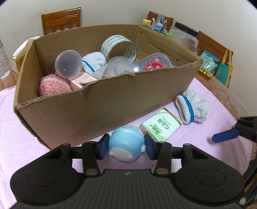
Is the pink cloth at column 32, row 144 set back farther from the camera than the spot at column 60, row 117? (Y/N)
Y.
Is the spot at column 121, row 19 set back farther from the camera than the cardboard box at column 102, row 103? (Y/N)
Y.
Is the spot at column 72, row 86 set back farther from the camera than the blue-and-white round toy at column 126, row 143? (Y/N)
Y.
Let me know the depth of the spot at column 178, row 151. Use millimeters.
About 90mm.
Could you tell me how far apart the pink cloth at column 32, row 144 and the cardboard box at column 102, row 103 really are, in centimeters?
About 13.5cm.
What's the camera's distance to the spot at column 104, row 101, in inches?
About 4.5in.
